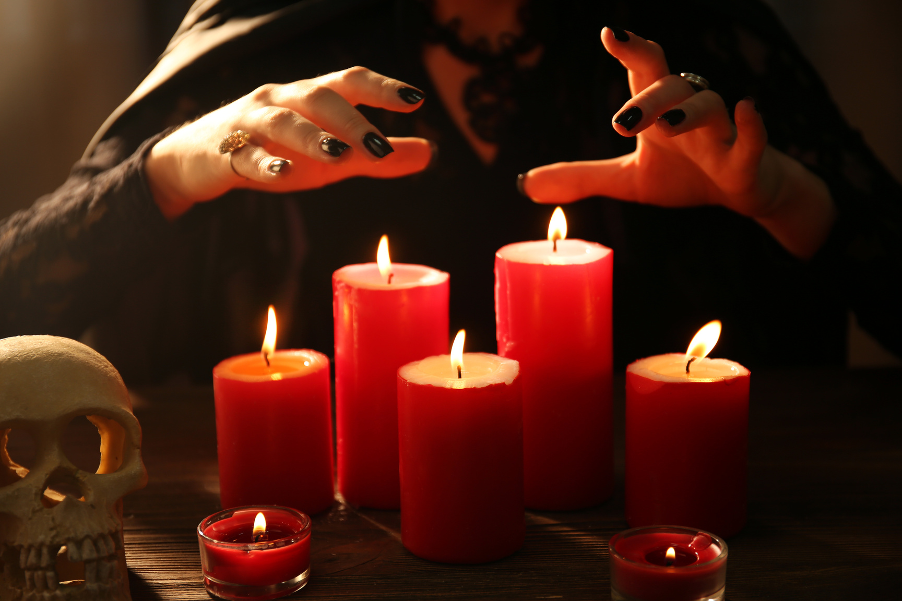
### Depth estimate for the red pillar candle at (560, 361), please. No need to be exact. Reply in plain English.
It's roughly 68 centimeters from the lens.

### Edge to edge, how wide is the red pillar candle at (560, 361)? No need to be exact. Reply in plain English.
The red pillar candle at (560, 361): about 6 centimeters.

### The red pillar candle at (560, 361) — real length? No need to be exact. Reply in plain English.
Estimated 16 centimeters.

